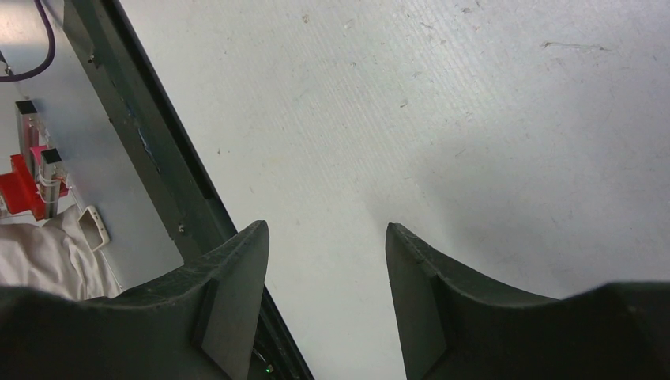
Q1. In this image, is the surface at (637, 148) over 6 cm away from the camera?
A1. Yes.

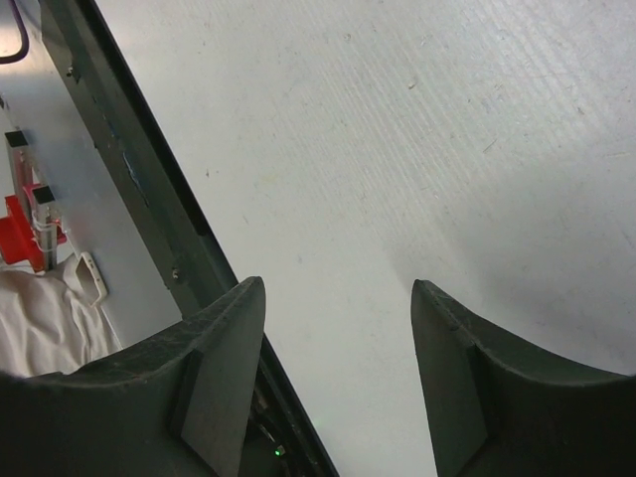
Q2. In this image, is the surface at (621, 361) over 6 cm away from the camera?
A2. Yes.

